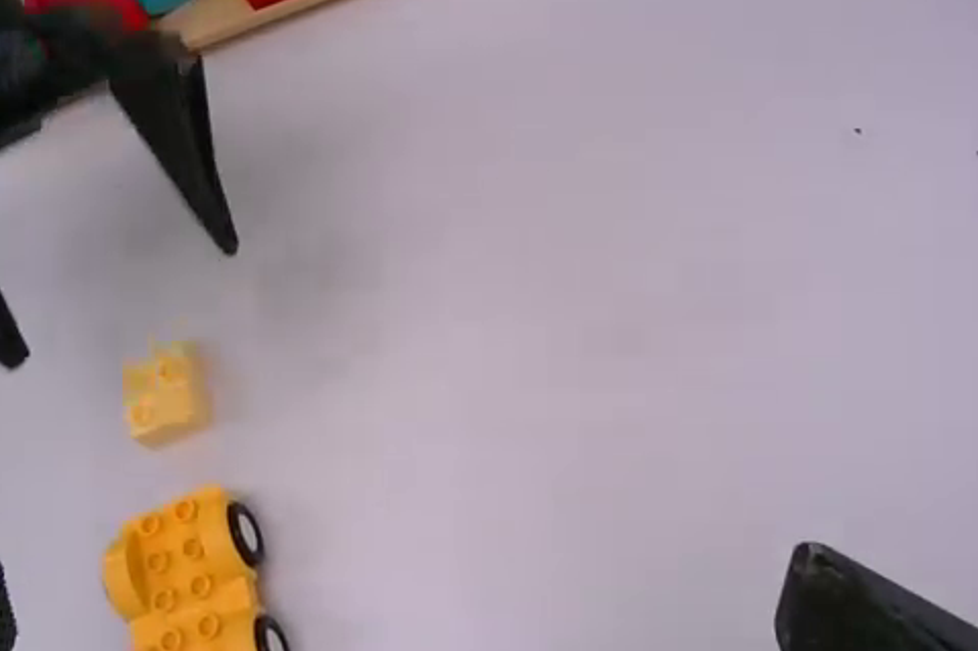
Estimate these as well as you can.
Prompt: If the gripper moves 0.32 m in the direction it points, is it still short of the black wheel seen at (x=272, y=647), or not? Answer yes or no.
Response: no

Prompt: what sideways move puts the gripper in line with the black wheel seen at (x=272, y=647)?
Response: 0.045 m left

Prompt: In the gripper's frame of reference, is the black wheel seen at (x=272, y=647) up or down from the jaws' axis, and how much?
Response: 0.183 m down

